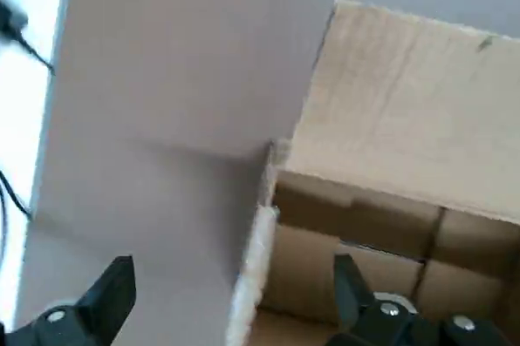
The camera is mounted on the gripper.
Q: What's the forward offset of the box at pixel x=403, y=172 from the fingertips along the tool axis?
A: Approx. 7.7cm.
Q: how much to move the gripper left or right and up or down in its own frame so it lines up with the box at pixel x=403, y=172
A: 10.8cm right and 2.4cm up.
